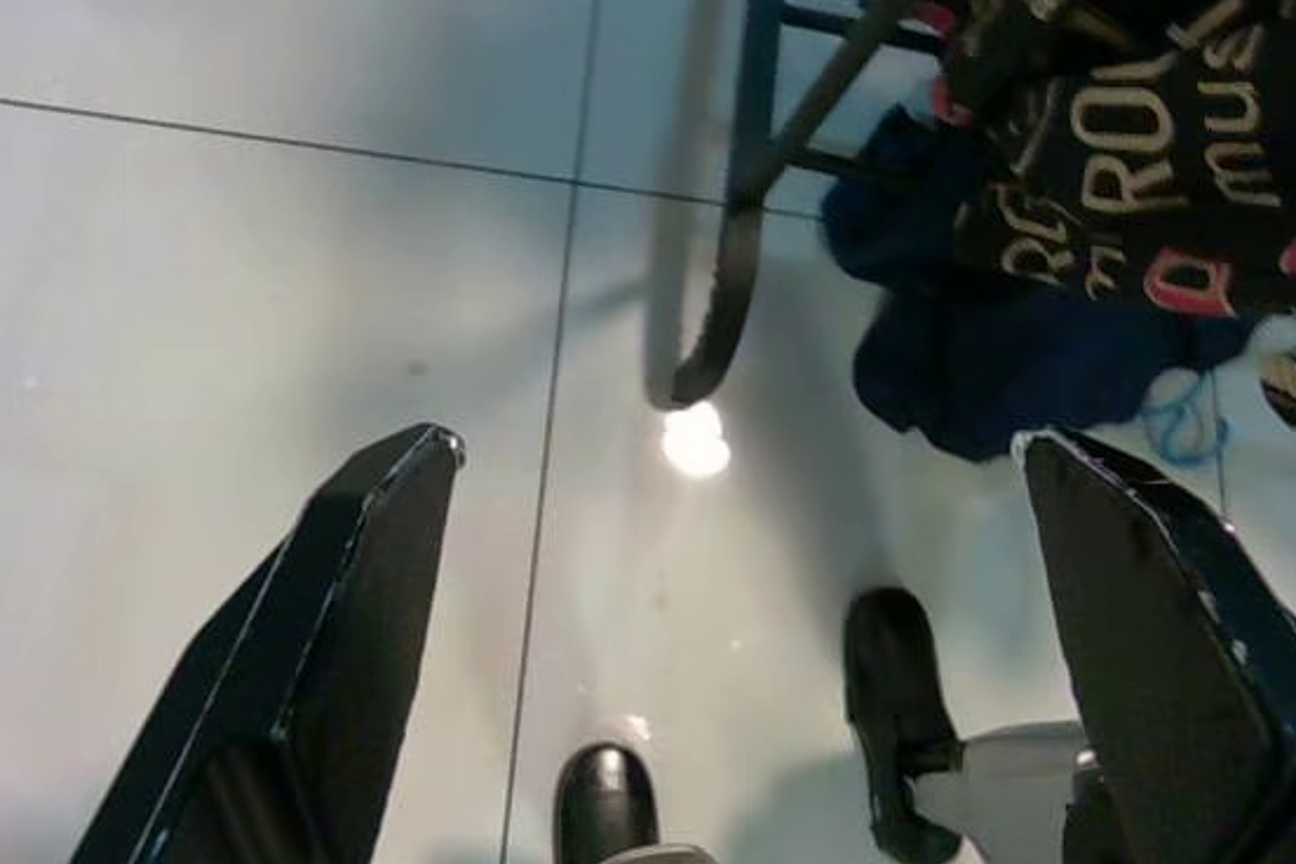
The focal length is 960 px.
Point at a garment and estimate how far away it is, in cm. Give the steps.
Position in the image: (956, 336)
Edge pixels: (825, 207), (1128, 416)
Size in the image = √((1128 - 825)² + (416 - 207)²) = 368 px
Physical size ≈ 28.4 cm
Distance = focal length · physical size / size in the image = 960 · 28.4 / 368 = 74.1 cm
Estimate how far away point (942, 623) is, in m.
0.663
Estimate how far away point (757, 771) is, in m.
0.618
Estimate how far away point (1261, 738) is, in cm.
6.8
